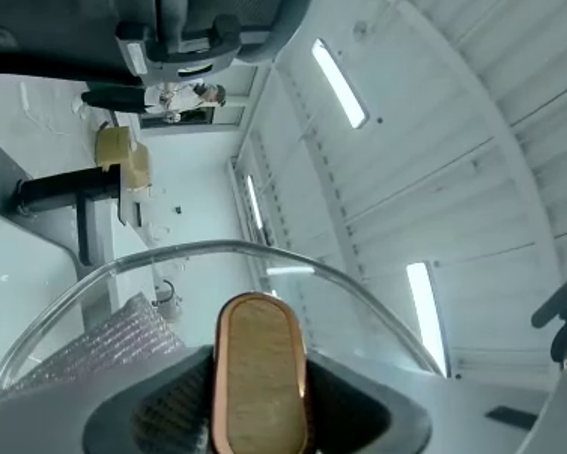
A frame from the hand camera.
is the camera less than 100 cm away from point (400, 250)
no
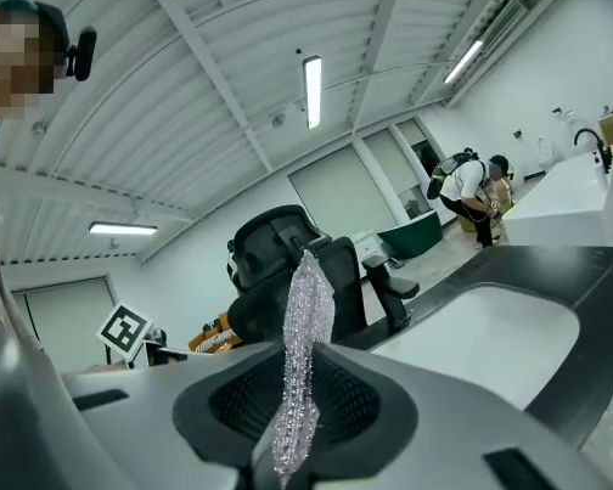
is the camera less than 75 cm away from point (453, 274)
yes
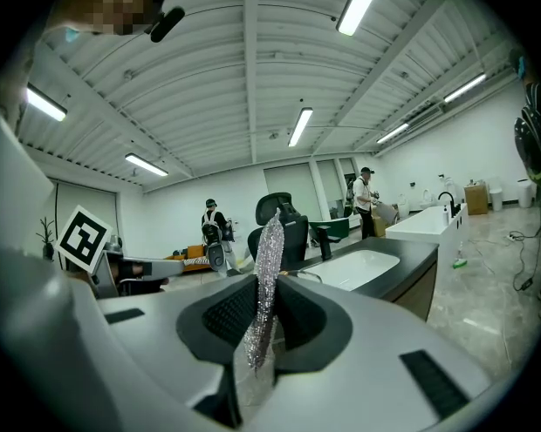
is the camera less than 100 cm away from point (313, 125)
no
